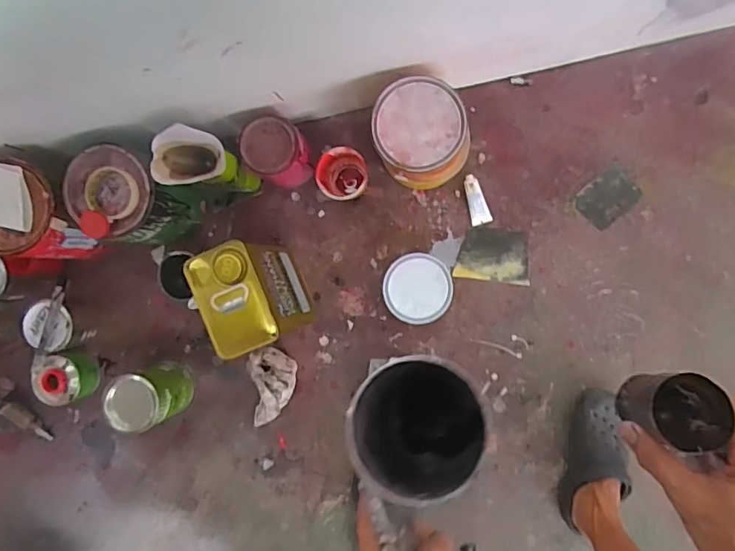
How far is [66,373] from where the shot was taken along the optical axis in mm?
1084

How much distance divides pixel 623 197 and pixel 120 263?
1016 millimetres

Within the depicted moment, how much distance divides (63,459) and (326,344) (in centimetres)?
63.8

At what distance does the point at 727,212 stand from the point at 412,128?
63.3 centimetres

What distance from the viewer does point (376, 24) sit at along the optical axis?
99.7 cm

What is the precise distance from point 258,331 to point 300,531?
516 millimetres

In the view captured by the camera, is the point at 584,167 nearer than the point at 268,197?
Yes

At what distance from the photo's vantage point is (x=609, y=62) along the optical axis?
0.982 m

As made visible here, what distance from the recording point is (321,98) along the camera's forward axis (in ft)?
3.341

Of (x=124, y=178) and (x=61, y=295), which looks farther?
(x=61, y=295)

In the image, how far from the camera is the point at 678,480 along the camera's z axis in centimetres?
38.0

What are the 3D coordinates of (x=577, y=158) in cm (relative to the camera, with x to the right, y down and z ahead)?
(41.1, -22.9, 98.6)

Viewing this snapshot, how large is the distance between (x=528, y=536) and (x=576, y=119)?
0.813 metres

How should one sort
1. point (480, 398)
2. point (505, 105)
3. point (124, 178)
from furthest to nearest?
1. point (505, 105)
2. point (124, 178)
3. point (480, 398)

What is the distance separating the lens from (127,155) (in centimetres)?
89.1

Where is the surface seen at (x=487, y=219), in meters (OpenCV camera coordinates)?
(0.236, -0.110, 0.992)

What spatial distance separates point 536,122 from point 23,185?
37.20 inches

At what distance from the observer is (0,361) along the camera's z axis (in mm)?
1116

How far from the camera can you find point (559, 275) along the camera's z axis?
0.983 metres

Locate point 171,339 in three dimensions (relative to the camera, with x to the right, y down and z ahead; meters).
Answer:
(-0.428, 0.141, 1.149)

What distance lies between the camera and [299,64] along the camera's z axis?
1032 millimetres

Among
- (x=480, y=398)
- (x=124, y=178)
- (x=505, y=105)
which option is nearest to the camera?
(x=480, y=398)

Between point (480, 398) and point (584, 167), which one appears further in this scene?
point (584, 167)
